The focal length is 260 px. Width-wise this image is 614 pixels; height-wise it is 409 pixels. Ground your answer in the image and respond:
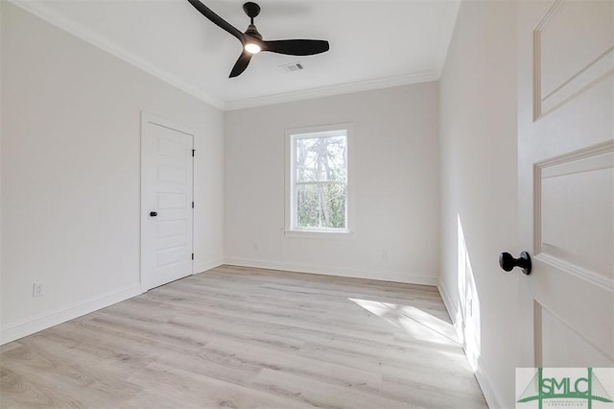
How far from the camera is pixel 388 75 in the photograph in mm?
3463

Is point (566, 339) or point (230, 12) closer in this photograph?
point (566, 339)

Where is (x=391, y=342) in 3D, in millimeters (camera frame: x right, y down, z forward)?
(671, 1088, 2047)

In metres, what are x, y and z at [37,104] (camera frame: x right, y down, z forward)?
(-2.35, -0.88, 2.26)

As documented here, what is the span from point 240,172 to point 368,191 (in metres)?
2.21

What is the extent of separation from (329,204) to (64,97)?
324 centimetres

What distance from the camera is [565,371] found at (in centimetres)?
60

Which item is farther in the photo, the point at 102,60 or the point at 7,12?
the point at 102,60

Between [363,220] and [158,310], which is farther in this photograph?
[363,220]

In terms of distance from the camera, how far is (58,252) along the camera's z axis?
2389mm

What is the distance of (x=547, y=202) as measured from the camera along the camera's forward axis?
2.23 ft

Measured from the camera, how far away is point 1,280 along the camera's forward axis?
204cm

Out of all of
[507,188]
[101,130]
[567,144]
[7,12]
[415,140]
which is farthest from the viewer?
[415,140]

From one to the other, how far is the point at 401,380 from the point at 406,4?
2.88 m

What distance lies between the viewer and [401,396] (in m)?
1.48

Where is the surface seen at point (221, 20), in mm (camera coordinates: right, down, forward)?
(-668, -1430, 2016)

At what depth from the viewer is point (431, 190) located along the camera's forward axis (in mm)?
3428

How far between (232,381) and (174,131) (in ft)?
10.6

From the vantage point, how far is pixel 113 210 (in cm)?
286

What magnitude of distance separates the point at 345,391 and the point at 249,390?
22.3 inches

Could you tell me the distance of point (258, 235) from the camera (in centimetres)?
435

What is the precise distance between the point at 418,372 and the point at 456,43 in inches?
105

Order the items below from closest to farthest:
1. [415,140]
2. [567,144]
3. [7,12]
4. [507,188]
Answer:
[567,144] < [507,188] < [7,12] < [415,140]
